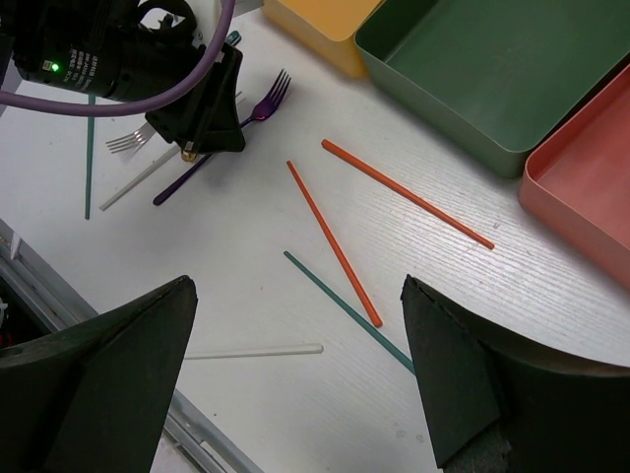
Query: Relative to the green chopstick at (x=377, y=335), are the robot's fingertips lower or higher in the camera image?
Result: In the camera image, the robot's fingertips appear higher than the green chopstick at (x=377, y=335).
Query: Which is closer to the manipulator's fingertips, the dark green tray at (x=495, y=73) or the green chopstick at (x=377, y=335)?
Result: That would be the green chopstick.
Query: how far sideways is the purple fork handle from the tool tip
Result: Roughly 161 mm left.
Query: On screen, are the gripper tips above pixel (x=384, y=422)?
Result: Yes.
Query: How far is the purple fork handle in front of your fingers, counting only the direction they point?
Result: Close to 250 mm.
